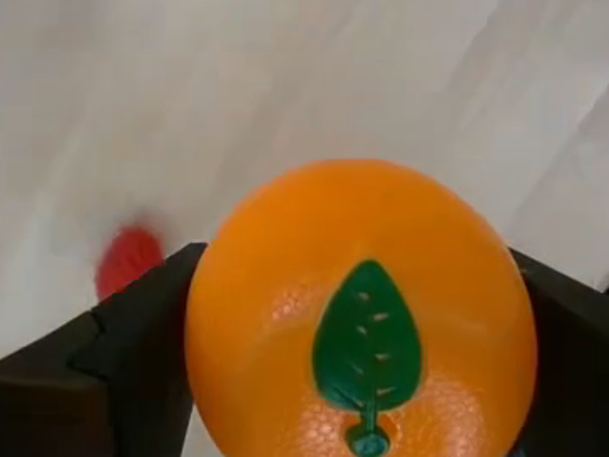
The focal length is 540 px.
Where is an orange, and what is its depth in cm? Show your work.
Pixel: (360, 312)
Endpoints: (188, 313), (531, 313)
Apparent size = 531 - 188 = 343 px
True size ≈ 4.7 cm
Depth = focal length * true size / apparent size = 540 * 4.7 / 343 = 7.4 cm
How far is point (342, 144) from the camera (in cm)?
16.8
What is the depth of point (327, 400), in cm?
7.1
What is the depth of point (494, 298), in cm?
7.1
